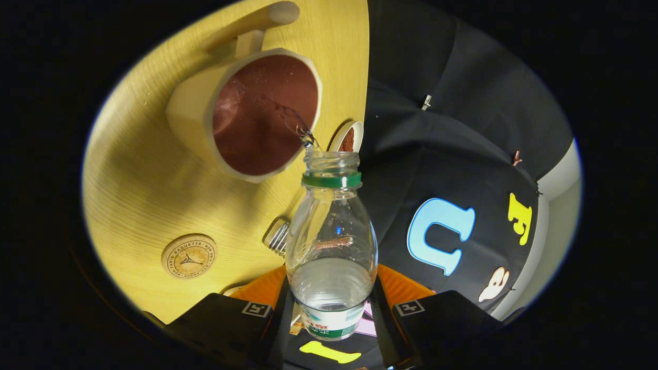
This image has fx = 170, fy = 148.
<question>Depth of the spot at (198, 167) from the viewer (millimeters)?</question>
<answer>It's roughly 116 mm from the lens.</answer>
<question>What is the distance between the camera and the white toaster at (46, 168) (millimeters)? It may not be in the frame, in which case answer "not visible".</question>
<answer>not visible</answer>
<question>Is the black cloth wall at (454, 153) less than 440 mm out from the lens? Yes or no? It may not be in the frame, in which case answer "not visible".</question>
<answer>No</answer>
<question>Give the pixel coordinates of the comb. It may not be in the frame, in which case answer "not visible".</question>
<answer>not visible</answer>
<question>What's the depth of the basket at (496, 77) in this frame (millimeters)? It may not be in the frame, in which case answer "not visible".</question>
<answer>not visible</answer>
